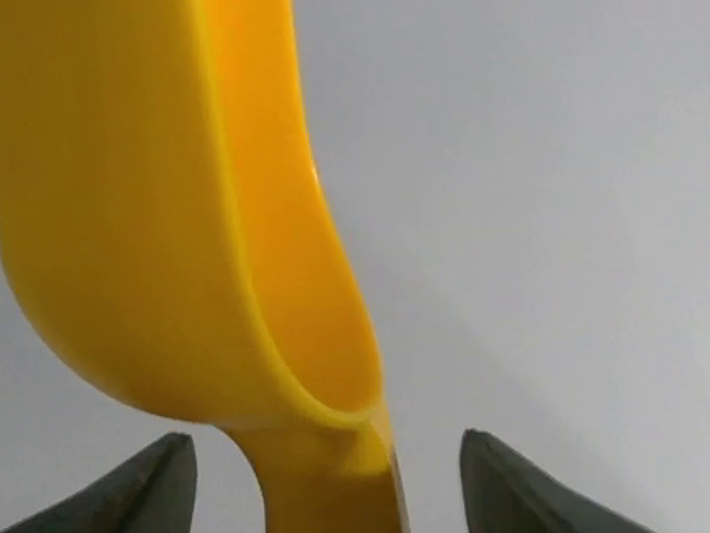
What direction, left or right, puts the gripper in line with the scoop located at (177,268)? Left.
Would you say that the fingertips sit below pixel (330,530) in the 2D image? No.
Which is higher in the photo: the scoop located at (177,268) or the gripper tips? The scoop located at (177,268).
